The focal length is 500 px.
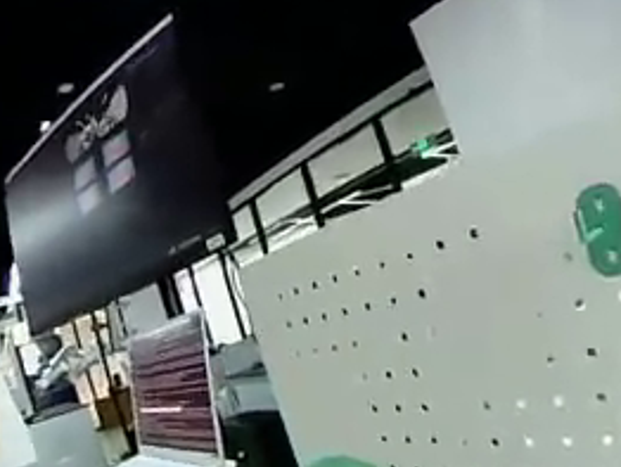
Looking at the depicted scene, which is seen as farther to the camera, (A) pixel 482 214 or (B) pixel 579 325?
(A) pixel 482 214

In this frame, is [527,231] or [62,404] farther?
[62,404]

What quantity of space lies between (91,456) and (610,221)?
4.30 m

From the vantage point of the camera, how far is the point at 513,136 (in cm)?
258.7

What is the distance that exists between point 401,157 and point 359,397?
378.2cm

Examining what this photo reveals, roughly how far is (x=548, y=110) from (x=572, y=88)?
0.642ft

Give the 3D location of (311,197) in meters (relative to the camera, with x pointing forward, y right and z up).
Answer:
(4.664, 0.012, 0.332)

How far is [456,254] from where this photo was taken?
28.7cm

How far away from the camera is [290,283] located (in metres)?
0.42

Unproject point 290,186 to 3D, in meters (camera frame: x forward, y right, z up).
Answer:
(5.123, -0.205, 0.487)

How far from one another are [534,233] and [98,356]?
4.59 m

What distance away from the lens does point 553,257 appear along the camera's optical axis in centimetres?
23.8

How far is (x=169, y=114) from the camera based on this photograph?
66.0 cm

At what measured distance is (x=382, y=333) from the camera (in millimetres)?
343

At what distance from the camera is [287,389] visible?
0.45 metres

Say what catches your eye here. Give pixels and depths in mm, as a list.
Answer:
- dark wall screen (112,188): 735 mm

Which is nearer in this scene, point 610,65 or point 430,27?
point 610,65

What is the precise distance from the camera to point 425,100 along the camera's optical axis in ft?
12.28
